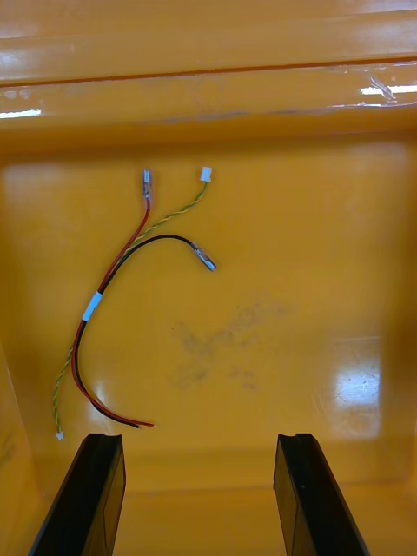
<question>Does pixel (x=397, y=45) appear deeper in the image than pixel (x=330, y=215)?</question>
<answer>no</answer>
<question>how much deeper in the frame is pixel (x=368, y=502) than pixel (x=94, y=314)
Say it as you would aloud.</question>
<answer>four centimetres</answer>
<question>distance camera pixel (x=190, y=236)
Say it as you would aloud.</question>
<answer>twenty-one centimetres</answer>
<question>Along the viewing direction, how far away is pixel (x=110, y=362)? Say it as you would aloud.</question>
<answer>twenty-four centimetres</answer>
